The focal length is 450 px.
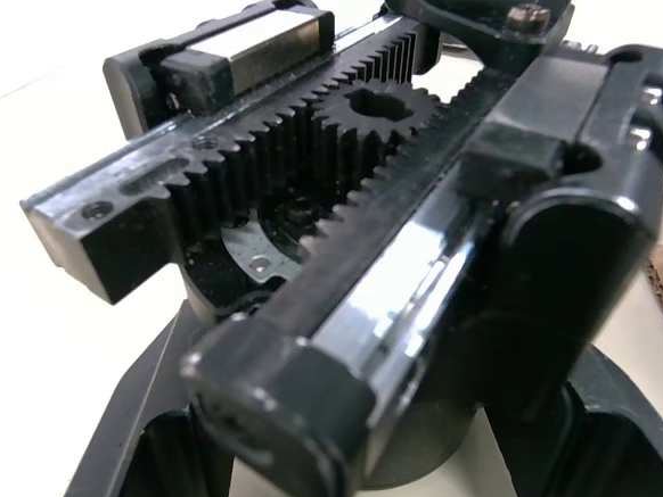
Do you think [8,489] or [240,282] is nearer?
[240,282]

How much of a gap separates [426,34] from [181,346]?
0.067 meters

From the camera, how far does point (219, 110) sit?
60mm

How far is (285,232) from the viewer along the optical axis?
0.065 m

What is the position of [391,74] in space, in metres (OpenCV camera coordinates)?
(0.010, -0.029, 0.075)

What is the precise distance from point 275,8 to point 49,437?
0.308 ft

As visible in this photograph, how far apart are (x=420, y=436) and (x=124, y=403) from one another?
0.047 m

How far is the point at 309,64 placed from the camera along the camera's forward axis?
0.069 meters

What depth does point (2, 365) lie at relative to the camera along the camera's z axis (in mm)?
104

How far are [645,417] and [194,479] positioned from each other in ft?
0.201

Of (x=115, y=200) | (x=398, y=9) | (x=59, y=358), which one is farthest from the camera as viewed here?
(x=59, y=358)

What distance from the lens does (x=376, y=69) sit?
7.3 cm

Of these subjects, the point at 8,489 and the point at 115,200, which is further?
the point at 8,489

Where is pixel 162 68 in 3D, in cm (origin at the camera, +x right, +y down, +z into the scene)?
(-2.3, -2.4, 6.0)

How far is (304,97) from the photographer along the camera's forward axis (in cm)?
6.3

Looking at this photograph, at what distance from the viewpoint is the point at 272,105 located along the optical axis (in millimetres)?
62

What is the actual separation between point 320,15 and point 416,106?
21 mm

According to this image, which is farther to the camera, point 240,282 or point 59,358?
point 59,358

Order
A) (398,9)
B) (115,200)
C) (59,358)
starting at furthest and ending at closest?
(59,358) > (398,9) > (115,200)

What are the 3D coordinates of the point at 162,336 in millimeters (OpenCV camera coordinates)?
(-27, 14, 71)

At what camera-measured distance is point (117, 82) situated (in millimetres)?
66

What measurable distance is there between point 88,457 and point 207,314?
0.023m

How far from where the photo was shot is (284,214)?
66mm
